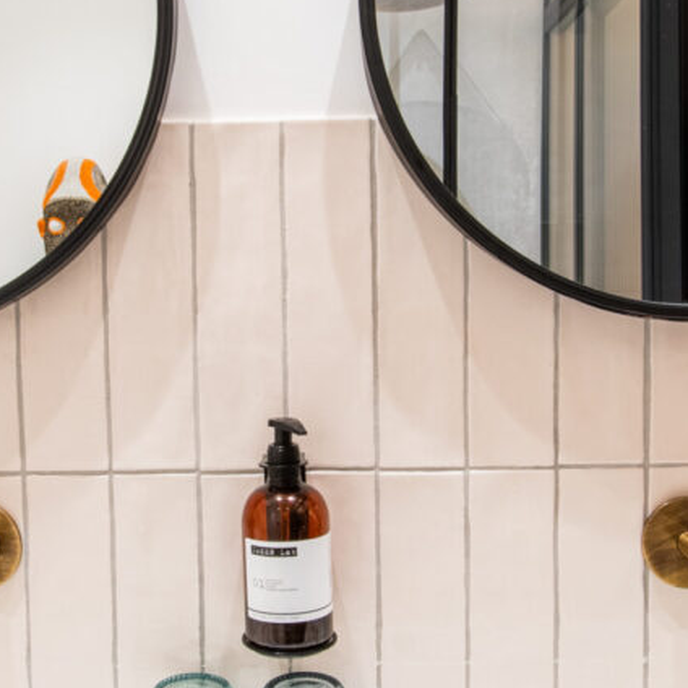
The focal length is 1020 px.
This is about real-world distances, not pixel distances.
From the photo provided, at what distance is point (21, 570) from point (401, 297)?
17.3 inches

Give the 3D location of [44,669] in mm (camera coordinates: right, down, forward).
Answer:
(-285, 308, 957)

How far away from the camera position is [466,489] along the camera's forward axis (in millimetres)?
957

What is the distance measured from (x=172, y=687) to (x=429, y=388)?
1.18 ft

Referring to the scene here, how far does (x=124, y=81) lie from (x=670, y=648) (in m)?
0.72

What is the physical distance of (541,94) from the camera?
890 mm

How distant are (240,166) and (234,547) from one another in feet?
1.17

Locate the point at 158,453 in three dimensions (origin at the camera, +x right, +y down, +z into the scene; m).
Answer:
(-0.17, 0.10, 0.94)

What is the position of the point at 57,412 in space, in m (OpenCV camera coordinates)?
(-0.27, 0.06, 0.94)

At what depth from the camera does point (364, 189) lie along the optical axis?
93 centimetres

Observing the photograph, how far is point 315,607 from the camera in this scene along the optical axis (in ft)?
2.92

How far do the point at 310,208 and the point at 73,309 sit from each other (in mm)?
238

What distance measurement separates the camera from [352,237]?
0.93 metres

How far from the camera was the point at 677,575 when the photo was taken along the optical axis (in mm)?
958

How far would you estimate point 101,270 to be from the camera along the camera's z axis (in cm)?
93

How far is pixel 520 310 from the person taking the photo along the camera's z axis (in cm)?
94

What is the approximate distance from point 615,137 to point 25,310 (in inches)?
21.8

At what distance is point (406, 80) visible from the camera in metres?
0.89
